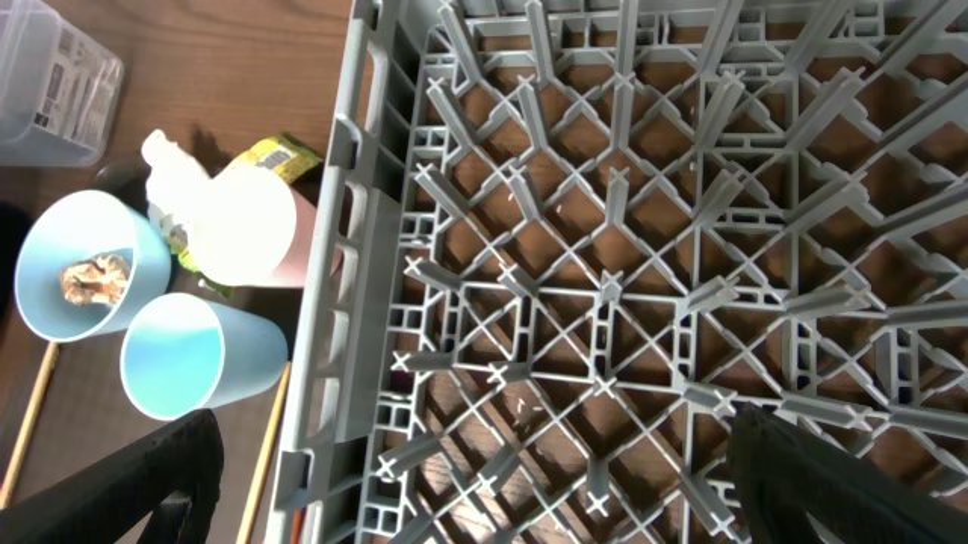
sideways offset of the pale pink cup from fingertips (millimetres): 143 to the left
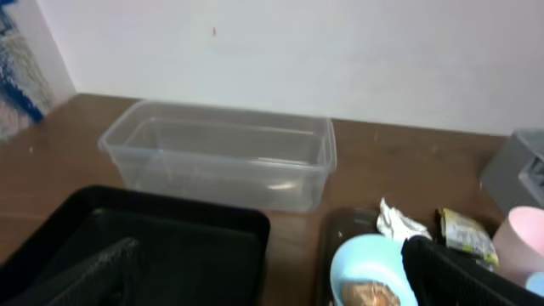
sideways offset of the small bowl @ (367,260) from fingertips (millimetres): 114 to the right
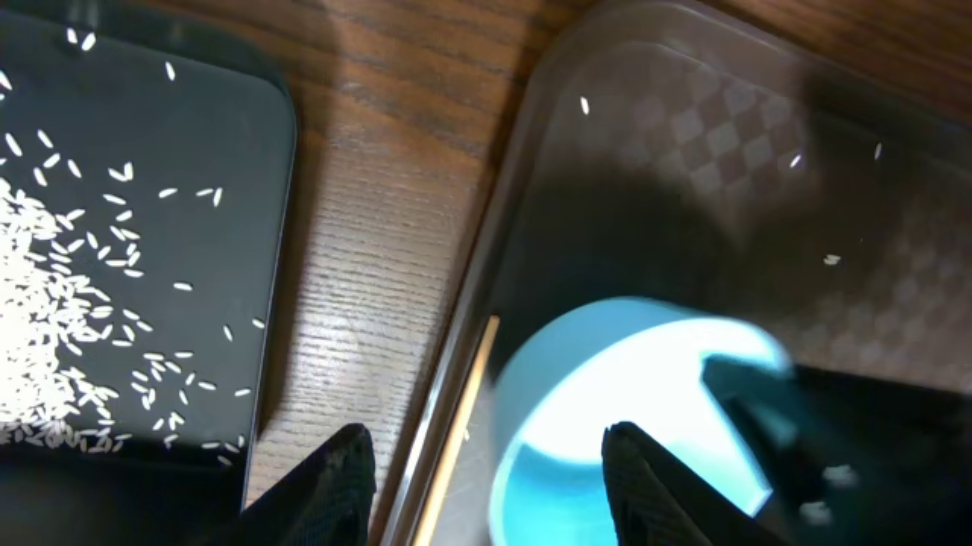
sideways offset of the chopstick from fingertips (millimetres): 8 to the left
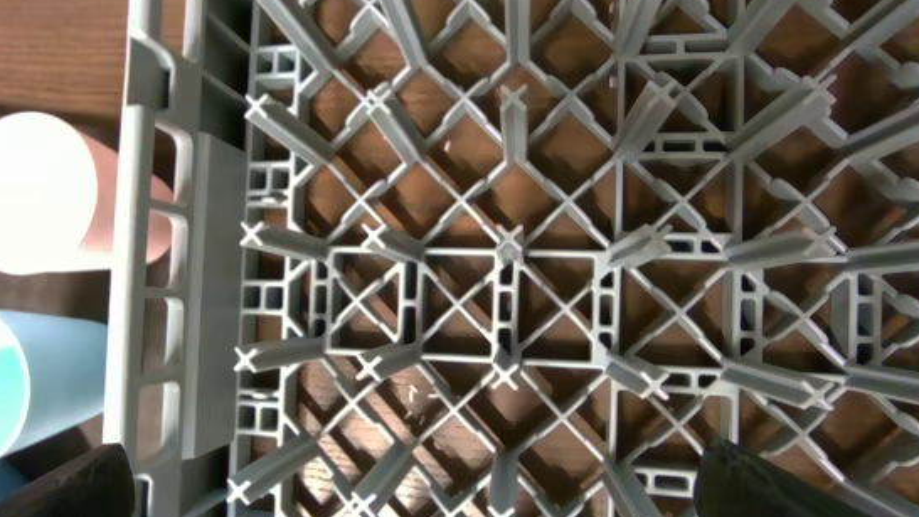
sideways offset of the pale pink cup from fingertips (millimetres): 180 to the left
